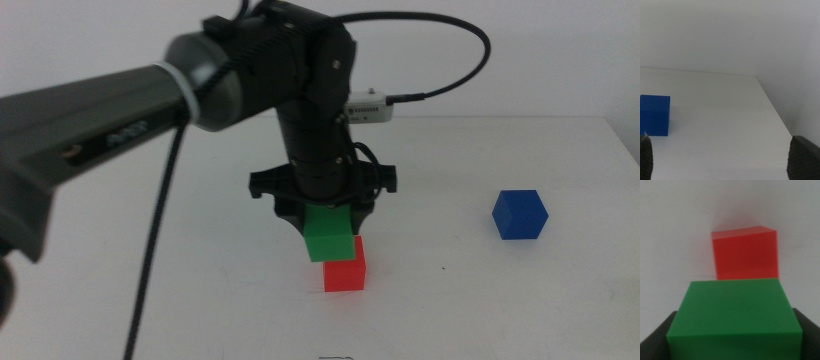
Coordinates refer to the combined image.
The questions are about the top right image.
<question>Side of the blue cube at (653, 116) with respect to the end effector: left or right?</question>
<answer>Left, as far as I can tell.</answer>
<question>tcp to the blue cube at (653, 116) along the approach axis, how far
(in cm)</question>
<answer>22.6 cm forward.</answer>
